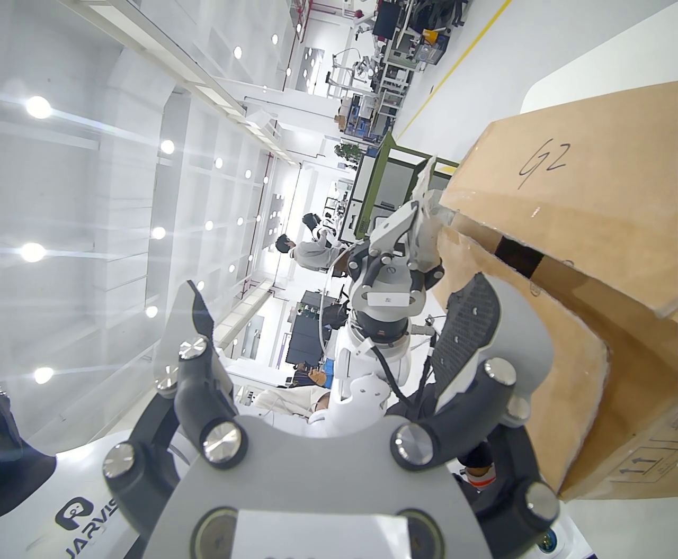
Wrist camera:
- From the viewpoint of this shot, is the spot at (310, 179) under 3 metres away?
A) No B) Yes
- A) No
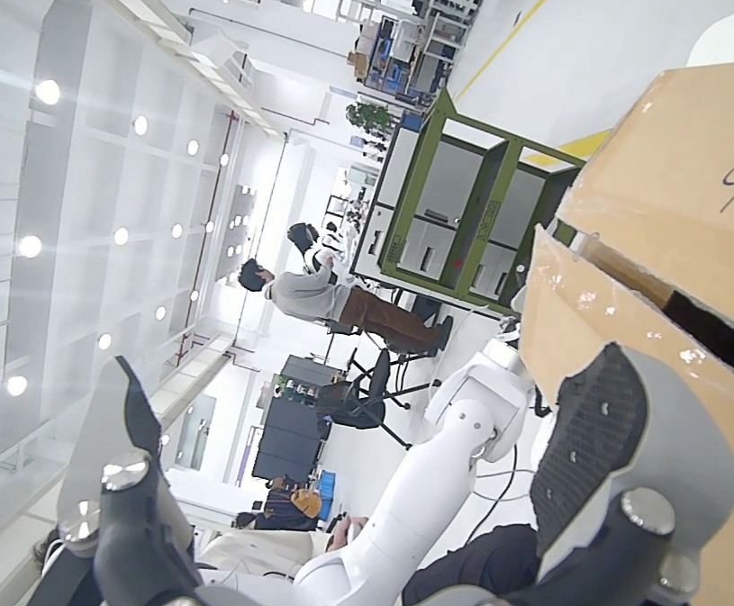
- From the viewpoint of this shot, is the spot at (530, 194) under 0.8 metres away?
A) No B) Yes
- A) No
